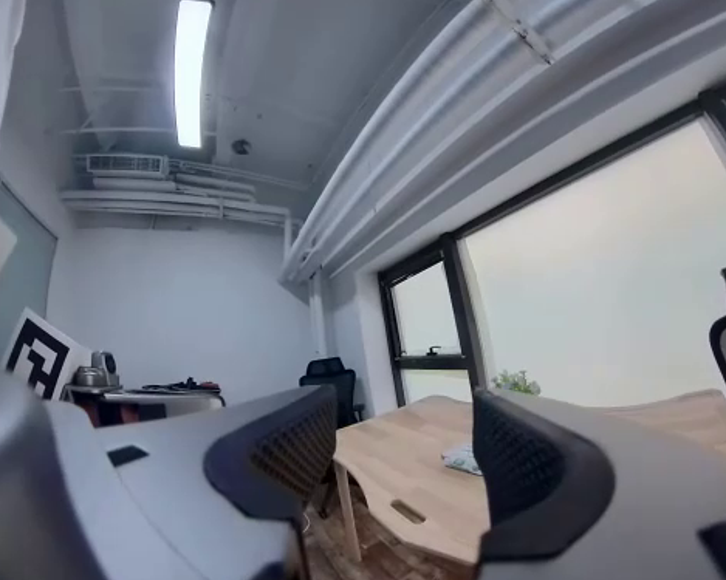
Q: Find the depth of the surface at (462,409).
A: 995 mm
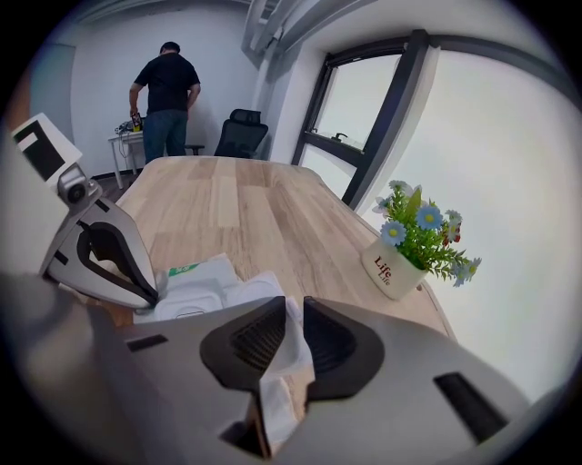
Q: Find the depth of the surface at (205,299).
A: 108 mm
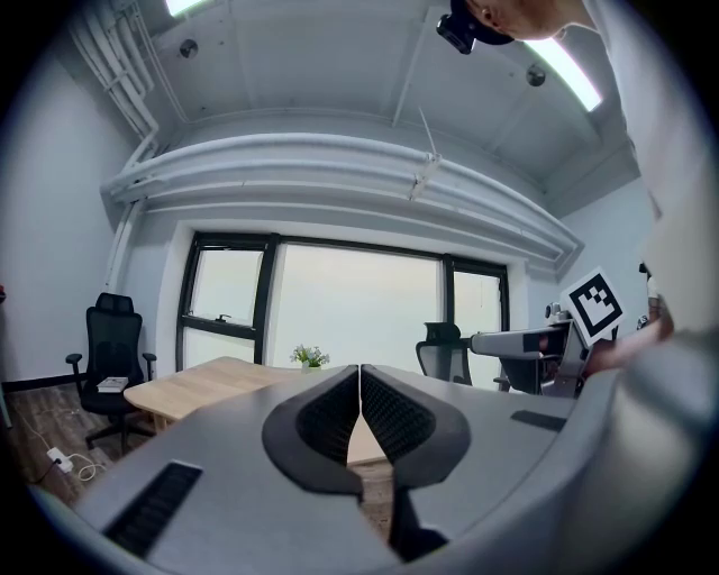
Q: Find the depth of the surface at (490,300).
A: 1650 mm
